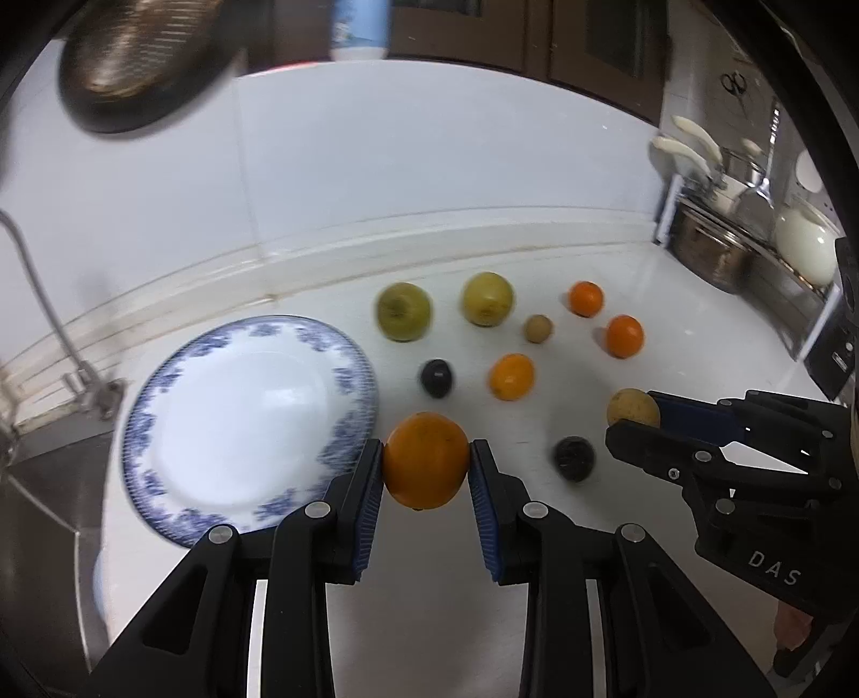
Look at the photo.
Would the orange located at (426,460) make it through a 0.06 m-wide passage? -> Yes.
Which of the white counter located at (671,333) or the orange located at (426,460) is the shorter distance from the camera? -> Pretty sure it's the orange.
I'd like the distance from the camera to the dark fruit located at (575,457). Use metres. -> The depth is 0.180 m.
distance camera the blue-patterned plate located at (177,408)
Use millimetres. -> 213 mm from the camera.
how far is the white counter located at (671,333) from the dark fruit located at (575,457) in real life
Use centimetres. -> Looks like 26.2 cm.
